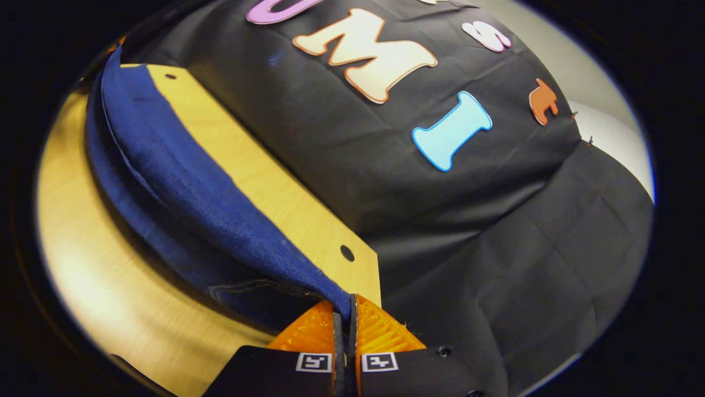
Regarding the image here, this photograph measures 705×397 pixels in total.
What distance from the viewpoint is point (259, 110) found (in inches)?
18.84

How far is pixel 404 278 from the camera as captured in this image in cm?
73.8

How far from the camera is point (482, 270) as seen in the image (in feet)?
1.946

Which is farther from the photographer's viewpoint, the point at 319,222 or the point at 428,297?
the point at 428,297

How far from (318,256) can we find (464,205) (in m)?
0.482

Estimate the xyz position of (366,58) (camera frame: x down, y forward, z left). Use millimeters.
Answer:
(-403, 408, -39)

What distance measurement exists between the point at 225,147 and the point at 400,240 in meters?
0.604

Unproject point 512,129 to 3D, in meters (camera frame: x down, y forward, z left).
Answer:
(-0.264, 0.484, -0.522)

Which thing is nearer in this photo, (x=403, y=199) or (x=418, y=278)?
(x=403, y=199)

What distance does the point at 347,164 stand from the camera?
535 millimetres

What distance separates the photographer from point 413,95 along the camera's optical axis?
449 millimetres

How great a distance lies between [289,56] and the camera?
40.3 centimetres

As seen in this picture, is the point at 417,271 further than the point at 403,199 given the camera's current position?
Yes

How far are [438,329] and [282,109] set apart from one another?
939 millimetres

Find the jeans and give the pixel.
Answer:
[192, 189]

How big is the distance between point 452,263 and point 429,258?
0.342 ft

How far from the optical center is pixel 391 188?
558 mm

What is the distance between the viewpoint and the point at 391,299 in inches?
29.85
